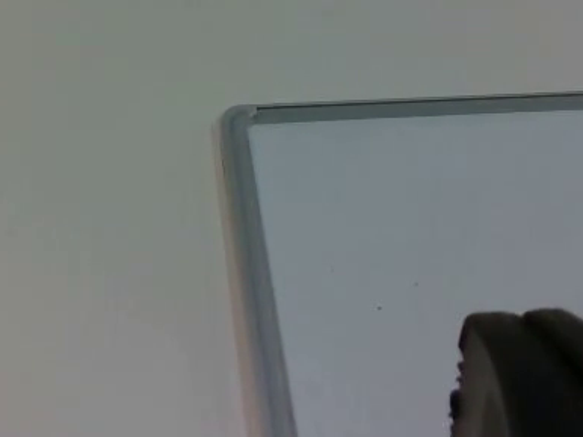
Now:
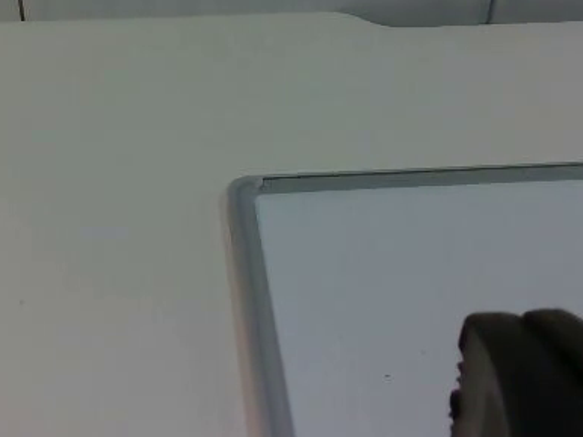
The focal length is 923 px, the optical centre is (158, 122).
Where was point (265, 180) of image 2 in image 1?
[259, 109]
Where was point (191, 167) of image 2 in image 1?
[183, 96]
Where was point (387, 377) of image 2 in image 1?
[381, 310]
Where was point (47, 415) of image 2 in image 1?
[37, 347]
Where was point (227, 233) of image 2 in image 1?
[220, 164]
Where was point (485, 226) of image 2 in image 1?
[483, 158]
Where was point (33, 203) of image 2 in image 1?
[21, 132]
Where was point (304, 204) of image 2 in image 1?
[299, 135]
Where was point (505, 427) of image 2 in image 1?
on the gripper
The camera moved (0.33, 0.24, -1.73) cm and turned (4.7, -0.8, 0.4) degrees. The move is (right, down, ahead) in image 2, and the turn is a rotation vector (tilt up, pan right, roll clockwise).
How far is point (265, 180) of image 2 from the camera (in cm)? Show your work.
Same point in image 1: (259, 109)
Lens distortion: small
Without the rotation = (259, 109) rotated by (-4.7, 0.8, -0.4) degrees = (272, 184)
Parallax in x = 272 - 265 = 7 px, too small to triangulate
Estimated depth ≈ 60.7 cm
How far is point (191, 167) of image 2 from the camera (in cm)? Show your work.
Same point in image 1: (183, 96)
Lens distortion: small
Without the rotation = (183, 96) rotated by (-4.7, 0.8, -0.4) degrees = (196, 172)
Parallax in x = 196 - 191 = 5 px, too small to triangulate
Estimated depth ≈ 62.5 cm
